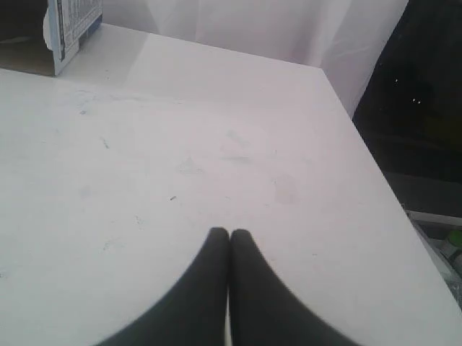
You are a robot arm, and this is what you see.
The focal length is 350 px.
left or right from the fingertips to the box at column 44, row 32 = Left.
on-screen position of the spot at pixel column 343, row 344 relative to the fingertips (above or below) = Below.
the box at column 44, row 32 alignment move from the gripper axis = Left: 22.2cm, then up: 6.3cm.
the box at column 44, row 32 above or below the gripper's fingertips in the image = Above.
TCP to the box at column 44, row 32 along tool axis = 36.7cm.
